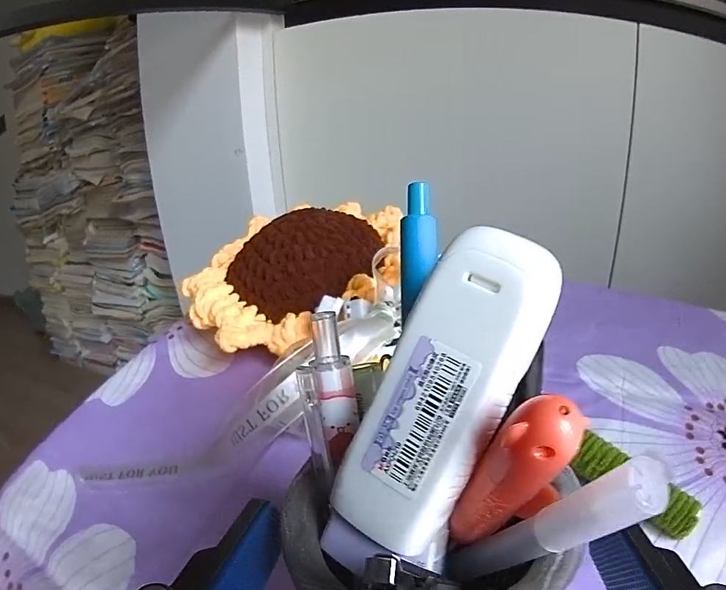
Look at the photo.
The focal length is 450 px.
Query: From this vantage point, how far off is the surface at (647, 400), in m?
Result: Depth: 0.251 meters.
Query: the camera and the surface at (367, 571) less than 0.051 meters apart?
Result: no
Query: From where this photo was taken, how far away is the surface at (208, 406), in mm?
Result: The depth is 292 millimeters.
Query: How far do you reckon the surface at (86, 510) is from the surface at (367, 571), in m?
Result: Approximately 0.228 meters.
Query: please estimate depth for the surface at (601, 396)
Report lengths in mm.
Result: I'd estimate 260 millimeters.
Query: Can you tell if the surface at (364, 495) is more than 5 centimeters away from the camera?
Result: yes
